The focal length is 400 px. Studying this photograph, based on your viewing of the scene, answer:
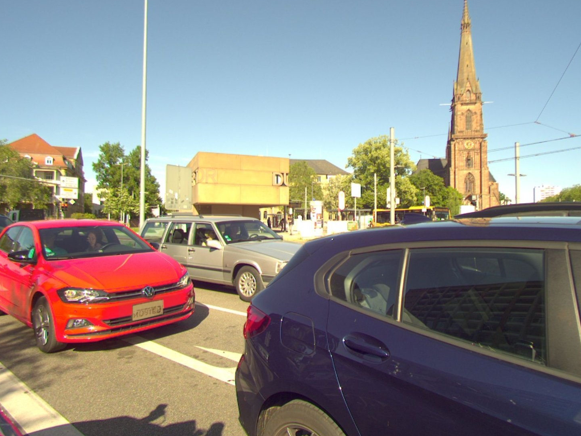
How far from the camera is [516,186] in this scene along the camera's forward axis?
96.3 feet

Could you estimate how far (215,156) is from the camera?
38301 mm

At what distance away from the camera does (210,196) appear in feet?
125

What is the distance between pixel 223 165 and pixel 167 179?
2416 cm

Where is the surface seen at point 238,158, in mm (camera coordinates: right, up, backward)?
(-5047, 5660, -39079)

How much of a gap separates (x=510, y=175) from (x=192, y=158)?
94.7ft

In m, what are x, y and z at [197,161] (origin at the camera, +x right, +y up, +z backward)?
(-8.71, 5.19, -37.84)

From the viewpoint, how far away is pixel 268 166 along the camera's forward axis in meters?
40.1

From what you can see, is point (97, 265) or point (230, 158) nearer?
point (97, 265)

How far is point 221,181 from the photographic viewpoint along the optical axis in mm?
38442

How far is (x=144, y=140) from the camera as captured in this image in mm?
16550

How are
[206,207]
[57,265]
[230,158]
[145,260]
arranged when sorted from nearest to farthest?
[57,265]
[145,260]
[230,158]
[206,207]

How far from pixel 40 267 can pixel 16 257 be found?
55 centimetres

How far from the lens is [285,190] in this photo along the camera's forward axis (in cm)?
4077

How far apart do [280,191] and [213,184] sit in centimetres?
680

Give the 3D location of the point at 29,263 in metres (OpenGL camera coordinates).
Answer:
(-3.09, -0.52, -4.88)

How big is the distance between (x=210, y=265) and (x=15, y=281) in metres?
3.02

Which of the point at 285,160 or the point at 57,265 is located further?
the point at 285,160

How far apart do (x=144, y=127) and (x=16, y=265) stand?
40.6 ft

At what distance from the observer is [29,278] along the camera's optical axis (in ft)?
15.5

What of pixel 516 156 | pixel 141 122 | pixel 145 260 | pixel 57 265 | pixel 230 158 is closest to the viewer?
pixel 57 265

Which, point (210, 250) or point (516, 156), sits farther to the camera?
point (516, 156)

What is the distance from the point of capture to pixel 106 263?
484cm
